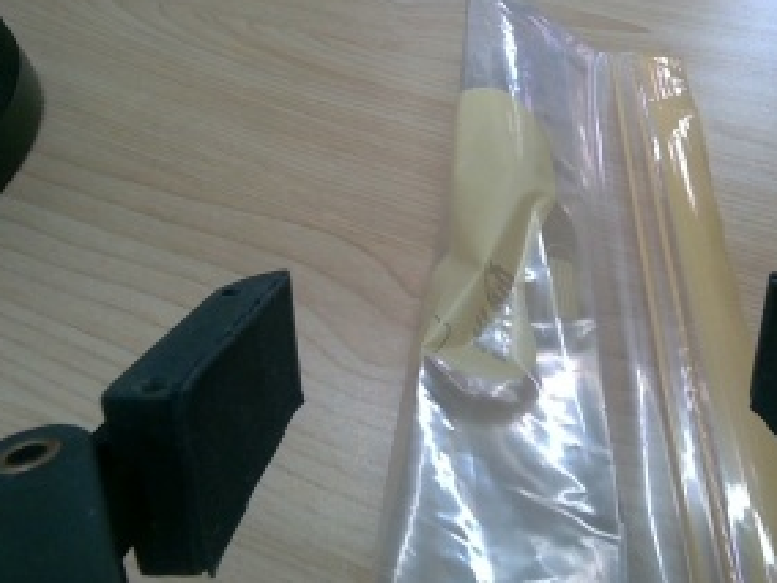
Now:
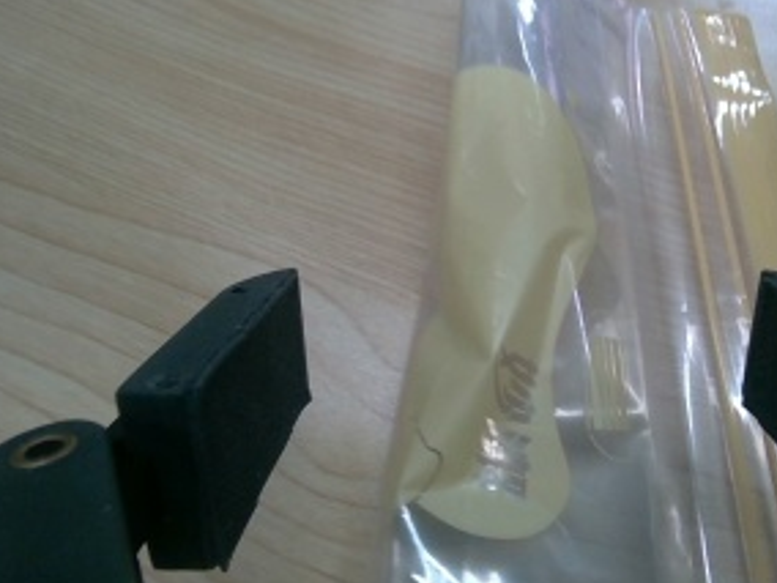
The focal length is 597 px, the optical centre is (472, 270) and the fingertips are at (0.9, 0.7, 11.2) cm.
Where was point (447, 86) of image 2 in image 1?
[452, 109]
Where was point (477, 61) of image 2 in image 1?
[473, 85]
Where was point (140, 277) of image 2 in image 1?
[231, 242]
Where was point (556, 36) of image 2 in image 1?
[532, 70]
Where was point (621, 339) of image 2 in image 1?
[574, 267]
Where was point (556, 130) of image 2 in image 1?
[530, 129]
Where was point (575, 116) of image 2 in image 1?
[545, 122]
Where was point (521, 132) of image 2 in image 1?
[503, 129]
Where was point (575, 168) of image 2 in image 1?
[543, 153]
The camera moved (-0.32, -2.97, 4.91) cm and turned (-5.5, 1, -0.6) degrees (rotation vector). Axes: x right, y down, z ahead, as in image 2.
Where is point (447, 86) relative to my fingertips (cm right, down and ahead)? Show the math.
In image 1: (452, 109)
Lens distortion: small
Corrected for the turn = (452, 109) rotated by (5.5, -1, 0.6) degrees = (443, 45)
Parallax in y = 45 - 86 = -41 px
Pixels from centre = 45 - 270 = -225 px
Depth = (focal length * move down - pixels from centre * move ahead) / parallax = (597 * (-2.97) - (-225) * 4.91) / (-41) = (-1773.09 - (-1104.75)) / (-41) = -668.34 / (-41) = 16.3 cm
Right of the camera = (x - centre x) * depth / focal length = (447 - 472) * 16.3 / 597 = -0.7 cm
Down from the camera = (y - centre y) * depth / focal length = (86 - 270) * 16.3 / 597 = -5.0 cm
Offset = (right, down, depth) - fingertips = (-0.7, -5.0, 16.3) - (0.9, 0.7, 11.2) = (-1.6, -5.7, 5.1) cm
Is that point where the fingertips would close? no
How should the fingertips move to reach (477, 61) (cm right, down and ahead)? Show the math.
In image 1: (473, 85)
Lens distortion: small
Corrected for the turn = (473, 85) rotated by (5.5, -1, 0.6) degrees = (465, 20)
Parallax in y = 20 - 61 = -41 px
Pixels from centre = 20 - 270 = -250 px
Depth = (focal length * move down - pixels from centre * move ahead) / parallax = (597 * (-2.97) - (-250) * 4.91) / (-41) = (-1773.09 - (-1227.5)) / (-41) = -545.59 / (-41) = 13.3 cm
Right of the camera = (x - centre x) * depth / focal length = (477 - 472) * 13.3 / 597 = 0.1 cm
Down from the camera = (y - centre y) * depth / focal length = (61 - 270) * 13.3 / 597 = -4.7 cm
Offset = (right, down, depth) - fingertips = (0.1, -4.7, 13.3) - (0.9, 0.7, 11.2) = (-0.8, -5.4, 2.1) cm
Is that point where the fingertips would close? no
